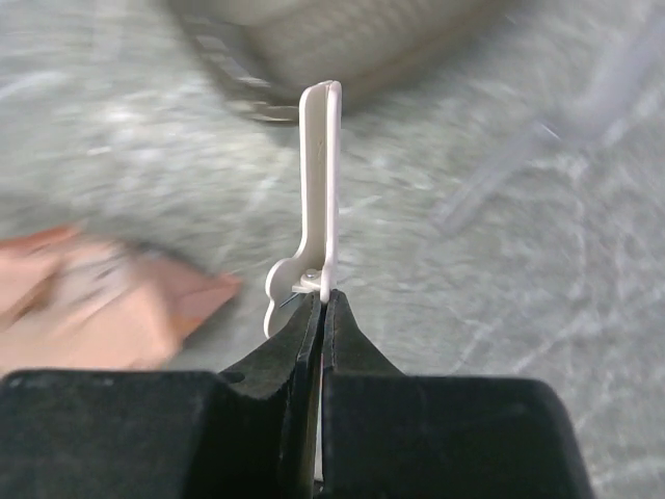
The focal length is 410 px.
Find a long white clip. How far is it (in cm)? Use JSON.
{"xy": [310, 270], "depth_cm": 14.7}
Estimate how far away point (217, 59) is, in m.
0.267
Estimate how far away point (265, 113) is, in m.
0.285
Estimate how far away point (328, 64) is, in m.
0.272
